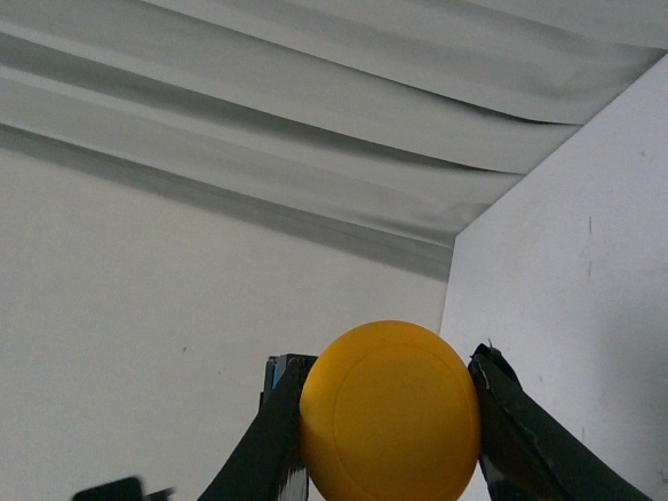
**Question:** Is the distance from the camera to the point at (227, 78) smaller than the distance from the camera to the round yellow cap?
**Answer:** no

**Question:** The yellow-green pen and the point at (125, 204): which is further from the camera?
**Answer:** no yellow-green pen visible

